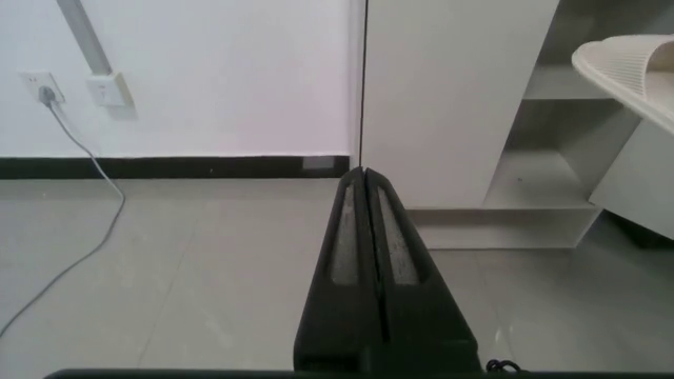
Need depth of the cabinet at (462, 95) from the camera. A rough figure will do. Don't use digits.
four hundred seventy-three millimetres
From the point at (444, 83), how far is the point at (441, 135)? A rough figure will do. Don't use digits.
eighty-two millimetres
What depth would a depth sensor at the camera report for the point at (491, 240)? A rough figure will do. Don't use digits.
seven hundred millimetres
which of the point at (304, 30) and the point at (441, 135) does the camera see from farther away
the point at (304, 30)
Which object, the point at (481, 110) or the point at (457, 184), has more distance to the camera?
the point at (457, 184)
Estimate the real-world distance between the cabinet at (462, 95) and the point at (670, 208). A rough figure will do. Don't use digits.
three hundred ninety-five millimetres
